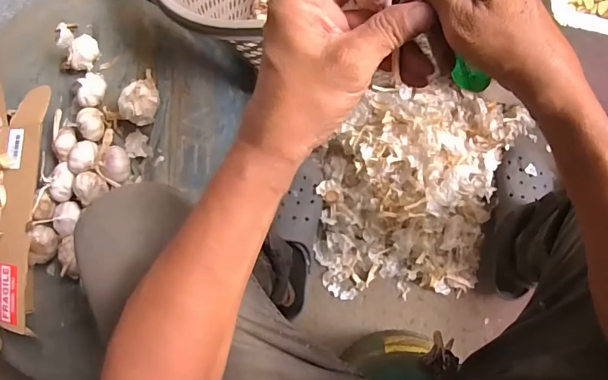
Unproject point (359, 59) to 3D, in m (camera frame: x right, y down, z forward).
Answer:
(0.030, -0.074, 0.252)

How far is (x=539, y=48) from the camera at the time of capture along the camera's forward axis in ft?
0.755

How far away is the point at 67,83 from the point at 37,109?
3.07 inches

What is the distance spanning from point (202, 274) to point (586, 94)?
266mm

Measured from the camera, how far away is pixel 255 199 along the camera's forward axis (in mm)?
288

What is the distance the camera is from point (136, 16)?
0.580 m

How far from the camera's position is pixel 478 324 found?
78.9 centimetres

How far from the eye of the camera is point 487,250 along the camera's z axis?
2.586 ft

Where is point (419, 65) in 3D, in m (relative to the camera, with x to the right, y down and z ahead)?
(0.074, -0.085, 0.295)

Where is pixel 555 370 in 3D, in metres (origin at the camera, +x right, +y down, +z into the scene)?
(0.220, 0.152, 0.338)

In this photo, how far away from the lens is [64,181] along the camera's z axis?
1.780 ft

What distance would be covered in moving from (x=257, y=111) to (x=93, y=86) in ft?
1.250

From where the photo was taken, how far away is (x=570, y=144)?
25.7cm

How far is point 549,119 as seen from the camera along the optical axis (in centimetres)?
25.5

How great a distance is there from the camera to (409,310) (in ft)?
2.687
